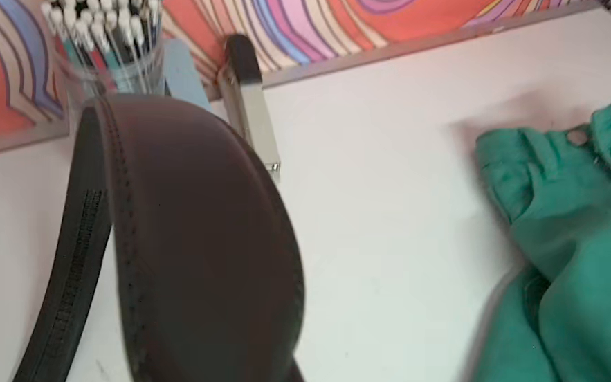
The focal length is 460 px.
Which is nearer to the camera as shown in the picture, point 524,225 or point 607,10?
point 524,225

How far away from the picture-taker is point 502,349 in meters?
0.415

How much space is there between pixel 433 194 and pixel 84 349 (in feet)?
1.142

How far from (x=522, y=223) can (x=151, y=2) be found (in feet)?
1.232

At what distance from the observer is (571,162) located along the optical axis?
0.494 metres

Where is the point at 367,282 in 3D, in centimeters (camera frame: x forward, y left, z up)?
(43.5, -4.9, -7.0)

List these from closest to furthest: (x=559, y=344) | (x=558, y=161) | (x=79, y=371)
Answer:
(x=79, y=371), (x=559, y=344), (x=558, y=161)

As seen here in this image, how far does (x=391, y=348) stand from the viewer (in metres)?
0.412

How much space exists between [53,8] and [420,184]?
378mm

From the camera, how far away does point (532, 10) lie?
2.440 feet

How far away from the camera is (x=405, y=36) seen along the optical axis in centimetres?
64.3

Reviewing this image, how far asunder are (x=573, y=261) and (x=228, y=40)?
0.348 m

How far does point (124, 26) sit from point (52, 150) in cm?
20.3

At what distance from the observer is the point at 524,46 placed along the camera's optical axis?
66.5 cm

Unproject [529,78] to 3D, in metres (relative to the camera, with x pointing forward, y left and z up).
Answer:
(0.632, -0.279, 0.140)

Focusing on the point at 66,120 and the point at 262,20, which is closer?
the point at 66,120

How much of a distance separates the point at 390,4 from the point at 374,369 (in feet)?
1.291

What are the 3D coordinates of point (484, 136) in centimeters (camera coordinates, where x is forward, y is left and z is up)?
(51.2, -17.8, 5.7)

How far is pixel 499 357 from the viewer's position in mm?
412

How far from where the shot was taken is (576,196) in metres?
0.475

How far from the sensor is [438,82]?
0.591m

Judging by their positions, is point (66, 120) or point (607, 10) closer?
point (66, 120)

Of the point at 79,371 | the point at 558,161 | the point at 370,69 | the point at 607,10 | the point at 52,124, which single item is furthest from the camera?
the point at 607,10
